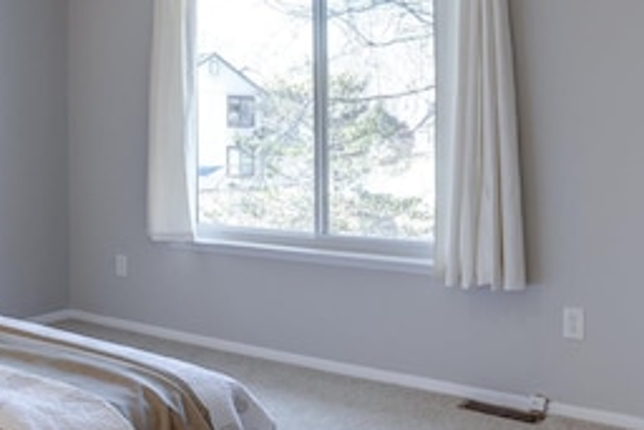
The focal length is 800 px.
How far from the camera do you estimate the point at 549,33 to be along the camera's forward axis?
3403 millimetres

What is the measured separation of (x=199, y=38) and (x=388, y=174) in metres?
1.35

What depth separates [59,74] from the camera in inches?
188

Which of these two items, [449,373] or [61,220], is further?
[61,220]

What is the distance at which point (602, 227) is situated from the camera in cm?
337

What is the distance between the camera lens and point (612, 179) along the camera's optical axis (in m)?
3.34

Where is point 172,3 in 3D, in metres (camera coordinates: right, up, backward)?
(-0.82, 1.16, -4.25)

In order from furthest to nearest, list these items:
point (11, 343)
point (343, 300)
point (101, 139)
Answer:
point (101, 139) → point (343, 300) → point (11, 343)

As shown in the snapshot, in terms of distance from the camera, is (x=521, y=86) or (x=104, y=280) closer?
(x=521, y=86)

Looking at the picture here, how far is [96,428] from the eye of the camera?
1753mm

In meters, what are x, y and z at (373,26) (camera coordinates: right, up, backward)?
(0.24, 0.91, -3.85)

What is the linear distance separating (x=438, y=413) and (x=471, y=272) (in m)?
0.60

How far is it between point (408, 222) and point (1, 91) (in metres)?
2.43

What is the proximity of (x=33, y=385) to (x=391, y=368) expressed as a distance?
2233 mm

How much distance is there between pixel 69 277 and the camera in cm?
495

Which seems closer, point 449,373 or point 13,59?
point 449,373

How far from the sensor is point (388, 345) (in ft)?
12.8

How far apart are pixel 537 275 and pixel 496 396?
1.84 ft

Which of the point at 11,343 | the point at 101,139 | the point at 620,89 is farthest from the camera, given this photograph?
the point at 101,139

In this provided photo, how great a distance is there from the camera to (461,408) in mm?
3549

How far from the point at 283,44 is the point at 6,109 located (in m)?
1.69

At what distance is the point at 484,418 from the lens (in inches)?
135

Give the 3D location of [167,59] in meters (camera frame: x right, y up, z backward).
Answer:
(-0.85, 0.86, -4.28)
